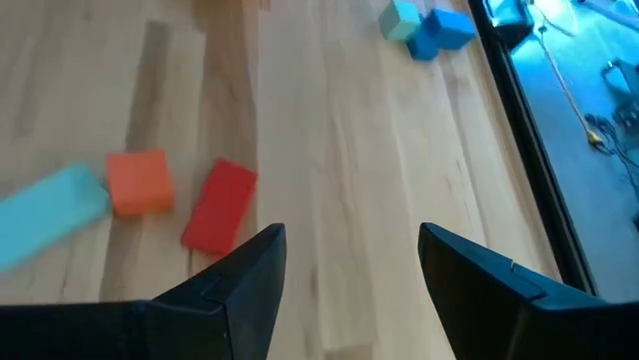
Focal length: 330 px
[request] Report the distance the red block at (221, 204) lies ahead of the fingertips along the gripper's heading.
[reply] 94 millimeters
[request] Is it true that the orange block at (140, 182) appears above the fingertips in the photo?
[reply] yes
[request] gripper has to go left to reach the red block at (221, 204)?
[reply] yes
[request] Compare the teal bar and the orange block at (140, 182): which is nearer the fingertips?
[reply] the orange block
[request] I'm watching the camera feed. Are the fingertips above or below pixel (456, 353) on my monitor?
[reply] above
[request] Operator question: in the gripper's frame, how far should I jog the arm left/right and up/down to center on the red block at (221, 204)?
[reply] left 78 millimeters, down 31 millimeters
